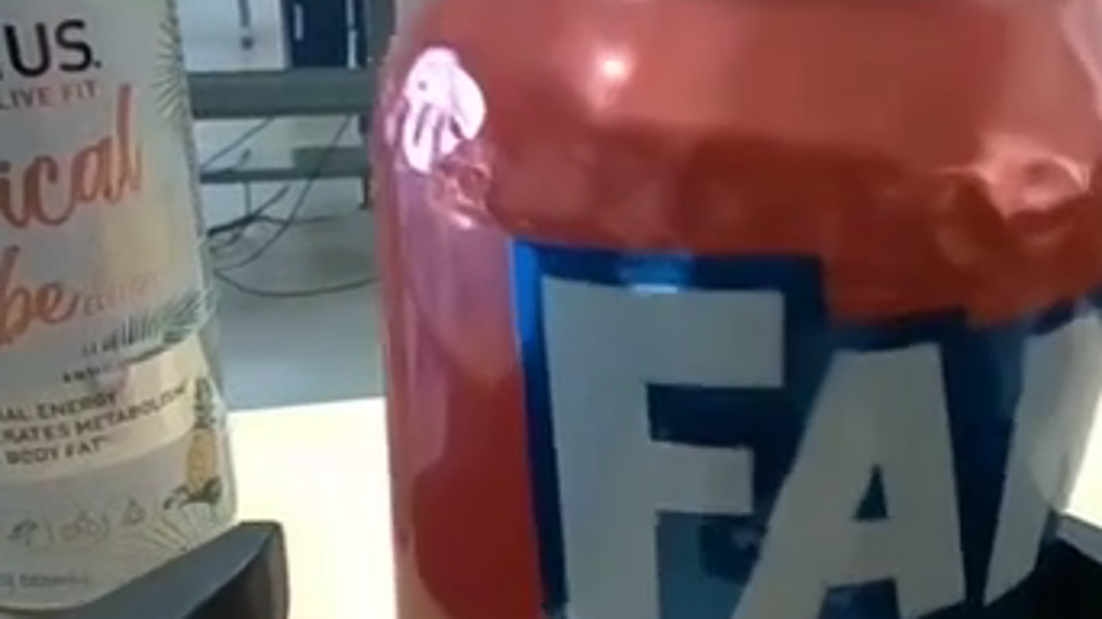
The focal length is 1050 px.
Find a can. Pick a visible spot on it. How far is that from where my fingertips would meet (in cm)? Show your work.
Where the fingertips would meet: at (651, 575), depth ≈ 11.0 cm
Can: at (765, 191), depth ≈ 6.1 cm
Forward = object depth - fingertip depth = 6.1 - 11.0 = -4.9 cm
Right of the fingertips ≈ 0.2 cm
Down from the fingertips ≈ -3.1 cm
Straight-line distance = √(forward² + right² + down²) = √((-4.9)² + 0.2² + (-3.1)²) = 5.8 cm
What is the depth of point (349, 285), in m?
2.902
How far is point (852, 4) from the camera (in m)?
0.060
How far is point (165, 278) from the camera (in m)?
0.175
